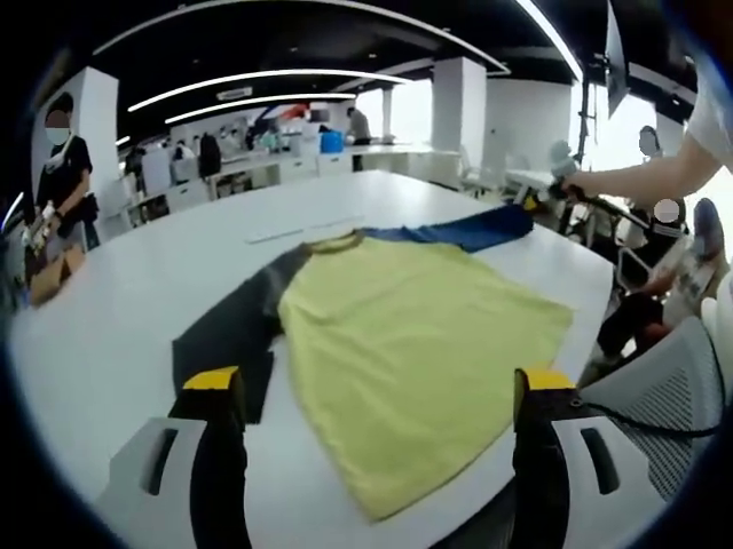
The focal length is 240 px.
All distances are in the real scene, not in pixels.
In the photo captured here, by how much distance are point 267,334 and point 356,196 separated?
615 millimetres

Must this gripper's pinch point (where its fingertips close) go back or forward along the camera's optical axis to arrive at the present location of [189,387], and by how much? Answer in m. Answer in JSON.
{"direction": "back", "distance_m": 0.055}

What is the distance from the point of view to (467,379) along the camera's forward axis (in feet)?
0.703

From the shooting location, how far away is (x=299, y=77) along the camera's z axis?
4.327 metres

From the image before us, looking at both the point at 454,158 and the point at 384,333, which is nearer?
the point at 384,333

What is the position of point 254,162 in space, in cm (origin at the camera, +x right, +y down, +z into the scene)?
(-132.3, -115.5, 222.2)

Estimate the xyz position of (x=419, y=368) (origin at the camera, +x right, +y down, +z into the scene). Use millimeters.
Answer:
(43, 100, 228)

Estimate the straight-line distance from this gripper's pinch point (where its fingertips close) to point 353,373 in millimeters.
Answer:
114

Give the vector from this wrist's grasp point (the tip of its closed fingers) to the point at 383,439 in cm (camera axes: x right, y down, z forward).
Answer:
(0.8, 9.0, 4.0)

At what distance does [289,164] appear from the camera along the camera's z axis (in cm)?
206.6

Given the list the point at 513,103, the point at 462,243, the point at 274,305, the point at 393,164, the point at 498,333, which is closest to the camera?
the point at 498,333

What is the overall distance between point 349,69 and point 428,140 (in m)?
2.627

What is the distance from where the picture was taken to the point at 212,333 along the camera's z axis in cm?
25.5

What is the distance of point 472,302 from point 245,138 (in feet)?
20.587

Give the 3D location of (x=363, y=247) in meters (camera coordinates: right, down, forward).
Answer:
(-0.024, -0.040, 0.446)

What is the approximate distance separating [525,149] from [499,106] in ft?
3.544

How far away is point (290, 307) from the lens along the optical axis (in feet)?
0.949

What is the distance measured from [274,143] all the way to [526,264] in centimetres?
551.3

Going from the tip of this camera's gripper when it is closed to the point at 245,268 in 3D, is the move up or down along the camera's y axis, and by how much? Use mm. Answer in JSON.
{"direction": "up", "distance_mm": 52}

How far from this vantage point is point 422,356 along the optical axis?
0.242 metres

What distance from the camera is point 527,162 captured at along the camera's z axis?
2.229 metres

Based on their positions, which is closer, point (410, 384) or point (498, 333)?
point (410, 384)

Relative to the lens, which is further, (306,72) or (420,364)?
(306,72)

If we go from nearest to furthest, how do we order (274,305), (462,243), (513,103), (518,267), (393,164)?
1. (274,305)
2. (518,267)
3. (462,243)
4. (393,164)
5. (513,103)

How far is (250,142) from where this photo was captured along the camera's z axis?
456.2cm

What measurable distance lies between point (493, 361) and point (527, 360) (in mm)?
46

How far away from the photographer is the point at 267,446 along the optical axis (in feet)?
0.490
